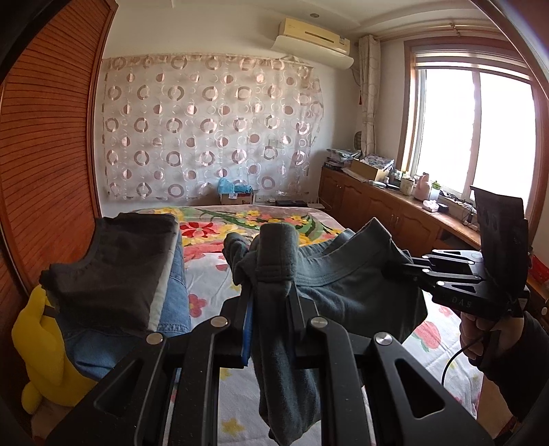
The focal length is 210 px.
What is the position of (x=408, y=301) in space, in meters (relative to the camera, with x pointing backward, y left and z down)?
(-0.163, -0.132, 0.066)

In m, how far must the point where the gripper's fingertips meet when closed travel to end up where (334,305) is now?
0.055

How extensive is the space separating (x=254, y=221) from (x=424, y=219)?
3.737 feet

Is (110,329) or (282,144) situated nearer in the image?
(110,329)

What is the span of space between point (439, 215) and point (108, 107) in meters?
2.824

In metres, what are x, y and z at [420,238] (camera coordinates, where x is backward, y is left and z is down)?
(-1.192, -1.038, 0.041)

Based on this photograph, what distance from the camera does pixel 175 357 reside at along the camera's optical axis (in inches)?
2.40

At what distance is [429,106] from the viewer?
4.082 ft

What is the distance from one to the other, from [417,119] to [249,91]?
5.192 ft

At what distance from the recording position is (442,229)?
1.019 m

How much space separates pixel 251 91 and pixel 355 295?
1.989 meters

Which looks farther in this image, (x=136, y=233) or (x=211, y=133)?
(x=211, y=133)

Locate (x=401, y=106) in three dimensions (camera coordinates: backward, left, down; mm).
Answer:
(-1439, -1239, -1171)

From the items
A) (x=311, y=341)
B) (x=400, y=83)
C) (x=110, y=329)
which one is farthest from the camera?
(x=400, y=83)

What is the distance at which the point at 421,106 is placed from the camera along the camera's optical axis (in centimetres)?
130.7

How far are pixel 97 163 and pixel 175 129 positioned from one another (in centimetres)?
84.9

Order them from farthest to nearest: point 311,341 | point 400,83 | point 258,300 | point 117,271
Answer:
point 400,83 → point 117,271 → point 258,300 → point 311,341

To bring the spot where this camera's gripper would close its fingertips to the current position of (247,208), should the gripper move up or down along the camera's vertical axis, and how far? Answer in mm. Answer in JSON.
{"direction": "up", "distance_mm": 198}

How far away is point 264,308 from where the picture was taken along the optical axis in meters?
0.100

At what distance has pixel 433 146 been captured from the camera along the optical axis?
1.343m

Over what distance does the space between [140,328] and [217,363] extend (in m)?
0.138

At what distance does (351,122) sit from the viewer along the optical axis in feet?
6.648

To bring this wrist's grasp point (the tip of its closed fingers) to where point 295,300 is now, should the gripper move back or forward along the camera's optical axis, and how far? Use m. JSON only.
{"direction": "back", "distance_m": 0.039}

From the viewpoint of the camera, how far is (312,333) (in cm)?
7.2

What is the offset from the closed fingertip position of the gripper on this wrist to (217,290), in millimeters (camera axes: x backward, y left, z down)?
(-235, 94, 69)

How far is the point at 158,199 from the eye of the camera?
5.991 ft

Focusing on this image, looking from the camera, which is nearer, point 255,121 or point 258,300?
point 258,300
